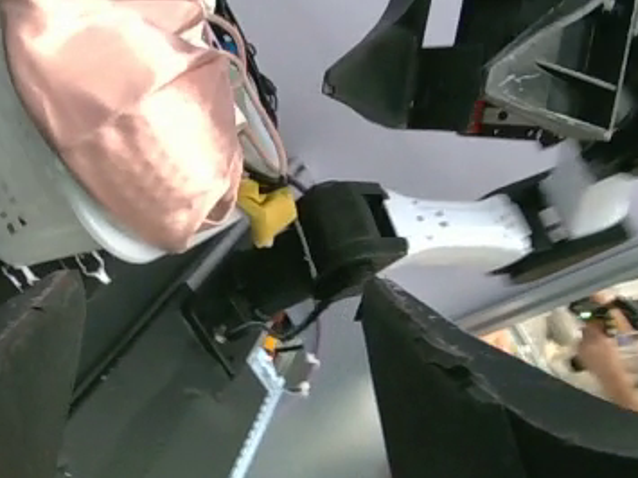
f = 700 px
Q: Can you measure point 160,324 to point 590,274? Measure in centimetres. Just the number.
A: 55.9
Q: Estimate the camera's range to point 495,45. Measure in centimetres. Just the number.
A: 40.4
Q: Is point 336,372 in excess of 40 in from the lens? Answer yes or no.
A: no
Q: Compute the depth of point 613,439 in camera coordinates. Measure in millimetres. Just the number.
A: 71
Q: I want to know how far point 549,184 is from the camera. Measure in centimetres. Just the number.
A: 67.1
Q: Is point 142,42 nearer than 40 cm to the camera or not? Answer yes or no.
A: yes
